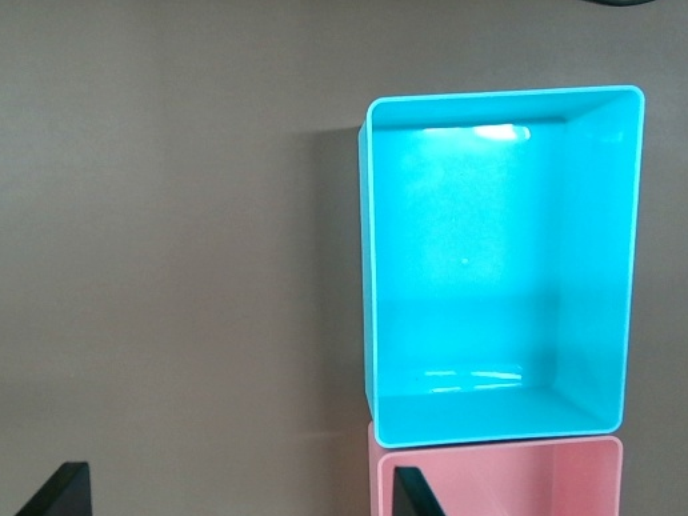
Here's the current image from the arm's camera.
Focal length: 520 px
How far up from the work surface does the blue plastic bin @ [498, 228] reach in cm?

10 cm

